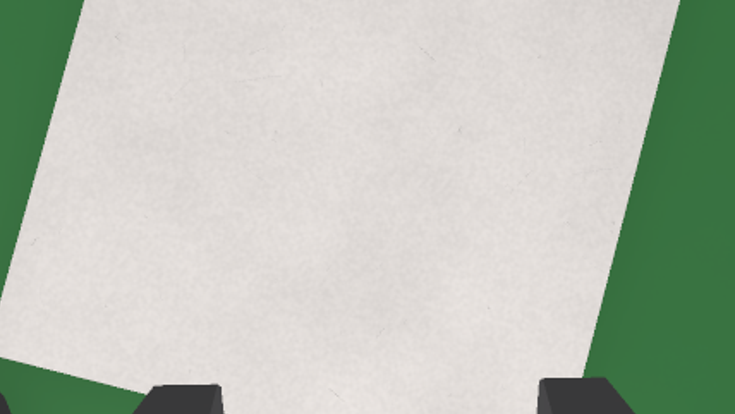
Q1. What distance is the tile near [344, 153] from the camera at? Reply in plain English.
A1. Somewhere near 136 millimeters.

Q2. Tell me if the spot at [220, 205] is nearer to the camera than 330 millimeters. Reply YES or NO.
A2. YES

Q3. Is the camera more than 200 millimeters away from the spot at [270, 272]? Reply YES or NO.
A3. NO

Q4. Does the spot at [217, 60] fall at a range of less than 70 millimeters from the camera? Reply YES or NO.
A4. NO

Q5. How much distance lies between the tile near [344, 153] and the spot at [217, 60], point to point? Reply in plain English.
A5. About 23 millimeters.

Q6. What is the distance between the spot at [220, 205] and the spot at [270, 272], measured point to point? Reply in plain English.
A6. That's roughly 12 millimeters.

